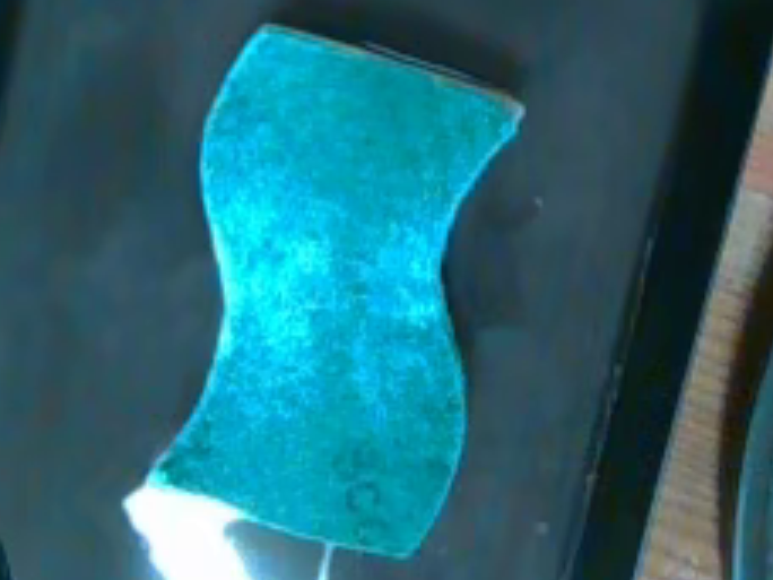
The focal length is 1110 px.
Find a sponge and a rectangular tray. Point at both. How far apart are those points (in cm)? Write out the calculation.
Sponge: pixel (337, 293), depth ~ 26.1 cm
Rectangular tray: pixel (15, 110), depth ~ 28.2 cm
Gap across the image ~ 9.6 cm
Depth gap = 28.2 - 26.1 = 2.1 cm
Total distance = sqrt(gap across the image**2 + depth gap**2) = sqrt(9.6**2 + 2.1**2) = 9.8 cm
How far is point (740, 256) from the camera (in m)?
0.30
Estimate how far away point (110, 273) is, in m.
0.29
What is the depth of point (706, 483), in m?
0.30
